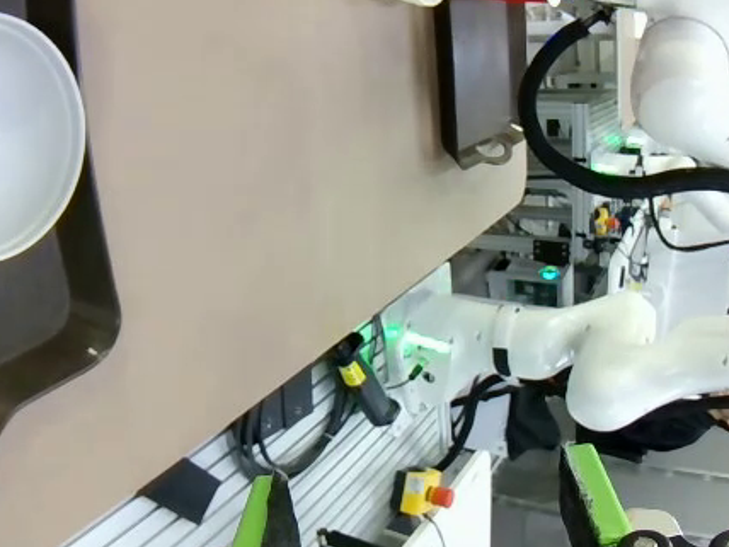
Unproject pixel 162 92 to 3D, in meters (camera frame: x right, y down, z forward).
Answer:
(-0.134, -0.117, 0.380)

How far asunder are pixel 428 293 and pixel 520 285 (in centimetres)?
214.5

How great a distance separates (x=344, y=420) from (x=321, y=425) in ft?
0.182

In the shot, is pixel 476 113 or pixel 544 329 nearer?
pixel 476 113

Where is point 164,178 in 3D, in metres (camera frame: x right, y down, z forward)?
(-0.134, -0.063, 0.395)

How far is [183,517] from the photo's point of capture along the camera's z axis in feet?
2.077

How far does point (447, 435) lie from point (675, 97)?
3.157 feet

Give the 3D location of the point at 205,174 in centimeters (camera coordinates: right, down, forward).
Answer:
(-11.4, -6.9, 42.6)

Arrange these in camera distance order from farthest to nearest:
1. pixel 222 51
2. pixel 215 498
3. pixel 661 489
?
1. pixel 661 489
2. pixel 215 498
3. pixel 222 51

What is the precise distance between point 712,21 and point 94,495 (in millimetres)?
626

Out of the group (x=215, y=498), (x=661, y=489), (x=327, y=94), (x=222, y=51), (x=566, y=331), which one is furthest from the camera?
(x=661, y=489)

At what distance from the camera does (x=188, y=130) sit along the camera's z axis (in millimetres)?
405

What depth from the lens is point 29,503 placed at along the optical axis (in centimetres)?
32.7

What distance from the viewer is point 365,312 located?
0.642 m

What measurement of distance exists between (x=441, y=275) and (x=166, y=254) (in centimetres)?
71.1

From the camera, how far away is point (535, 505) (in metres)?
3.739

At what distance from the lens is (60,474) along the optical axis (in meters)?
0.347

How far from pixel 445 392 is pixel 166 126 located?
795 mm

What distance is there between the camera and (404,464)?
112.1 cm

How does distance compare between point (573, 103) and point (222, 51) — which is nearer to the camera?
point (222, 51)

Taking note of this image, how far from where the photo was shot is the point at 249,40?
0.439 m

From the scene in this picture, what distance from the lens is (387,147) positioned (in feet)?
2.078

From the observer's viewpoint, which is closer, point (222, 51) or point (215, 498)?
point (222, 51)
